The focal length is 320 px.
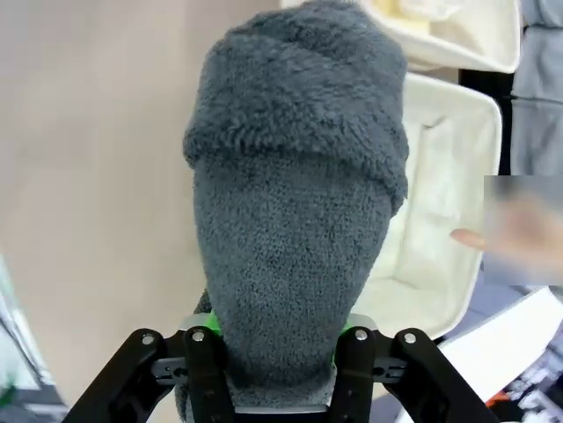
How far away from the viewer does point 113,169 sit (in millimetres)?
275

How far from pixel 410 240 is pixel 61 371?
508 millimetres

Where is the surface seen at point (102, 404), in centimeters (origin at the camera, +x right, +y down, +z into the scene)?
(-5.2, 5.4, 7.1)

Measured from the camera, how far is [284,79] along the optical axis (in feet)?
0.277

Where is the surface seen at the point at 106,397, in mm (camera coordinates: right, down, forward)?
(-53, 53, 73)

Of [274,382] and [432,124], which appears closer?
[274,382]

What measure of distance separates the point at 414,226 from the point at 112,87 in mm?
396

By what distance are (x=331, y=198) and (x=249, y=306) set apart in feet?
0.140

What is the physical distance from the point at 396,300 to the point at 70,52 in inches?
18.63

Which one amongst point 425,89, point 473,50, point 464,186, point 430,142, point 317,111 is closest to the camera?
point 317,111

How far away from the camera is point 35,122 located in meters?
0.230

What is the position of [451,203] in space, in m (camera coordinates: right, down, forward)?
(0.211, -0.018, 0.360)

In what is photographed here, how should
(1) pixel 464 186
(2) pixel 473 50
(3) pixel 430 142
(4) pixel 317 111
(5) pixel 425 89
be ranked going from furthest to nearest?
(3) pixel 430 142 → (1) pixel 464 186 → (2) pixel 473 50 → (5) pixel 425 89 → (4) pixel 317 111

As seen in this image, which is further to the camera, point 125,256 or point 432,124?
point 432,124

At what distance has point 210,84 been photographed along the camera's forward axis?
91 millimetres

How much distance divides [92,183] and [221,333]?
24.1 cm

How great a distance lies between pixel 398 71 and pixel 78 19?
29.7 cm

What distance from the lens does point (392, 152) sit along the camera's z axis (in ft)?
0.303

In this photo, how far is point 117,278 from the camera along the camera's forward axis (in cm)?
30.7

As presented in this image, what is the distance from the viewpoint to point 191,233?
0.322 meters

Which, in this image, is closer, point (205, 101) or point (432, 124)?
point (205, 101)

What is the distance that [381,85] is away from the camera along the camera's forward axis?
91mm

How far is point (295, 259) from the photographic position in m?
0.094
